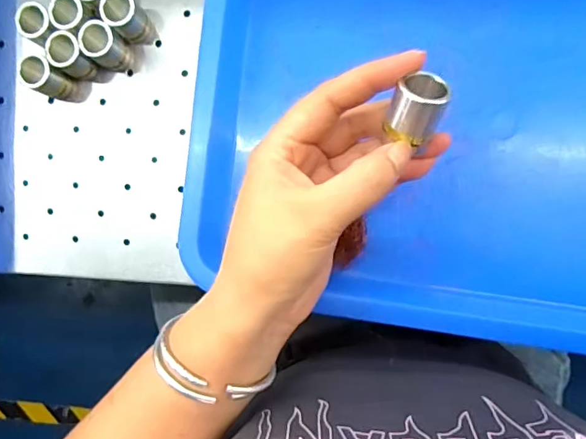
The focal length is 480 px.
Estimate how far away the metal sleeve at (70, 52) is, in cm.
32.3
